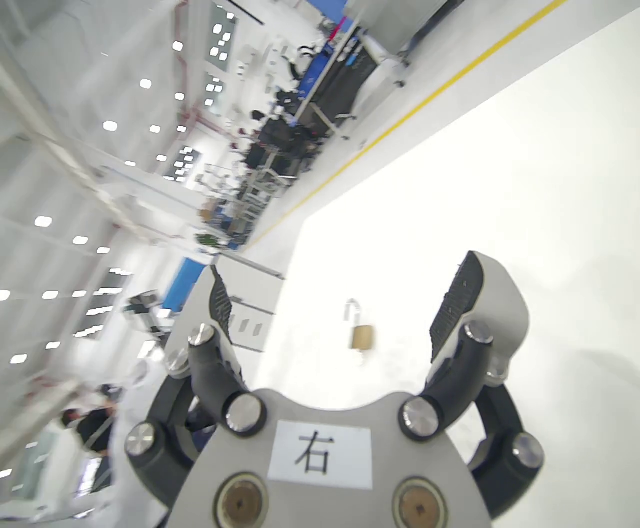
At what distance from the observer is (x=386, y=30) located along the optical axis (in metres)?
2.546

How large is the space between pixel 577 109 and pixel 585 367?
0.814ft

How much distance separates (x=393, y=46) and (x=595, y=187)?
342.8cm

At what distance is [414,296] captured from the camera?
0.316 m

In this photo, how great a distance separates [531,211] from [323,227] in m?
0.498

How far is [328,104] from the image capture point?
123.13 inches

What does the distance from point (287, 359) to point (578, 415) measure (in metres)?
0.512

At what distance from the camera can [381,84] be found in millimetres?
3017

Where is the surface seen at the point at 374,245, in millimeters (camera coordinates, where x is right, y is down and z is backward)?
(86, -12, -443)

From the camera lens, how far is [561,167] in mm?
223

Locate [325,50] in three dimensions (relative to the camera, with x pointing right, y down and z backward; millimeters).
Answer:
(-33, -2199, -2532)

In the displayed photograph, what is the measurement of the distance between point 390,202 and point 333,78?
10.027ft

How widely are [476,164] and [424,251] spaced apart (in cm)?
13.2

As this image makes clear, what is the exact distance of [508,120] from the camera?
0.971 ft

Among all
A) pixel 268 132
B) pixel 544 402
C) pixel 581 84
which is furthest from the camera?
pixel 268 132

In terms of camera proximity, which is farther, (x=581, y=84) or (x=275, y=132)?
(x=275, y=132)

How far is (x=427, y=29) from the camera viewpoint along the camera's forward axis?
8.201ft

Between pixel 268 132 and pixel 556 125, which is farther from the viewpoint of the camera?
pixel 268 132

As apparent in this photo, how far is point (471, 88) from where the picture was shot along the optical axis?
149.6 cm

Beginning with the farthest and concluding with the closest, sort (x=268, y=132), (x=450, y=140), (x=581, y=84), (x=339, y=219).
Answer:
1. (x=268, y=132)
2. (x=339, y=219)
3. (x=450, y=140)
4. (x=581, y=84)

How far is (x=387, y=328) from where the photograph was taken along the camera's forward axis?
1.099 feet

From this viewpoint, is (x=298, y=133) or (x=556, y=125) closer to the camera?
(x=556, y=125)

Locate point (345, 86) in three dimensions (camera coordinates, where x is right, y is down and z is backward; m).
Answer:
(0.204, -1.981, -2.832)
